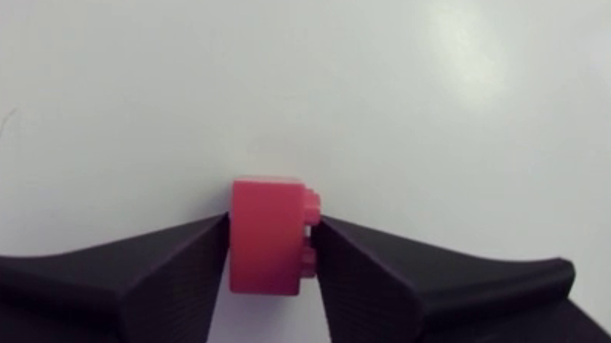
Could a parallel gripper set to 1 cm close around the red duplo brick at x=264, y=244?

no

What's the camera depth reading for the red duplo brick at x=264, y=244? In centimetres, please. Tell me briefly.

9.4 cm.

